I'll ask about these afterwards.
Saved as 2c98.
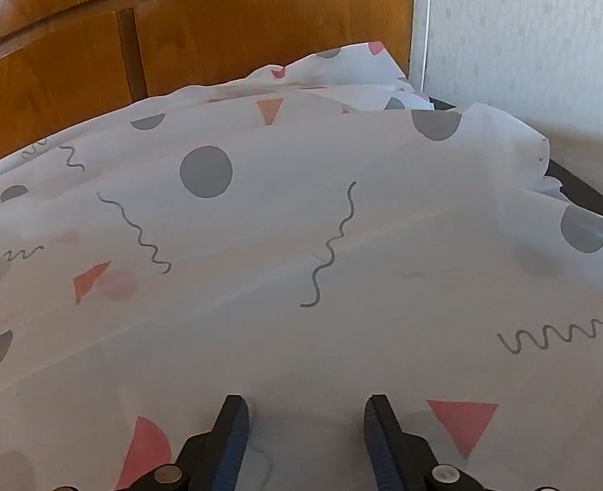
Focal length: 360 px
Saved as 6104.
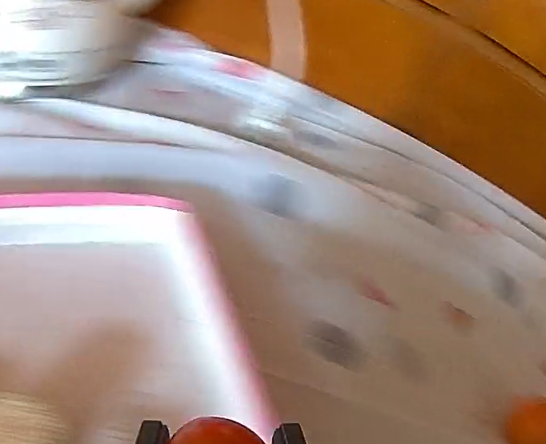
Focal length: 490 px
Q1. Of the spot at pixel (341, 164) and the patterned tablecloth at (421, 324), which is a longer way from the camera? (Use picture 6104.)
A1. the spot at pixel (341, 164)

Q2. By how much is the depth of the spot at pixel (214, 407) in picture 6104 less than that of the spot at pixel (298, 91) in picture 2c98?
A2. 113mm

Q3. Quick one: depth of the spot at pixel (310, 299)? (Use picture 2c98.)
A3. 157mm

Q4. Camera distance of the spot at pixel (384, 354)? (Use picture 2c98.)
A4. 135mm

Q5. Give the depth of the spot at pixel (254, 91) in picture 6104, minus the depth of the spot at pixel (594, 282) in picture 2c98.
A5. 309mm

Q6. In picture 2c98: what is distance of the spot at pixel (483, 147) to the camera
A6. 188mm

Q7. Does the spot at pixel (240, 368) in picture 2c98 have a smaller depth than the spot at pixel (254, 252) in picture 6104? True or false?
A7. true

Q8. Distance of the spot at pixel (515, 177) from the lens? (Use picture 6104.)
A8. 508mm

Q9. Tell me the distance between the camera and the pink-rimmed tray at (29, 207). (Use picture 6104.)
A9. 232mm

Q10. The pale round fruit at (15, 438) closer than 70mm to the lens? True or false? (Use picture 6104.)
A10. false

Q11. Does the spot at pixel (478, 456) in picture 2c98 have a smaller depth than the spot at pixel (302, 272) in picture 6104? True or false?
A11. true

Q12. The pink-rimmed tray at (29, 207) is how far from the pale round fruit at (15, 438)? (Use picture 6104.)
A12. 130mm

